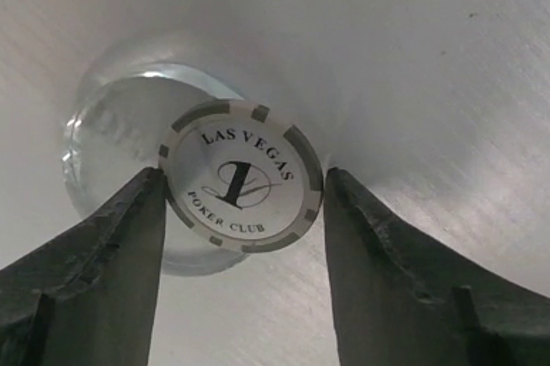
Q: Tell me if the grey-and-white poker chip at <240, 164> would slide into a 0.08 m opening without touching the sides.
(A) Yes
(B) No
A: (A) Yes
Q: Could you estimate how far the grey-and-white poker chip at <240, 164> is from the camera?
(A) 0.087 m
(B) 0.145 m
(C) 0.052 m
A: (B) 0.145 m
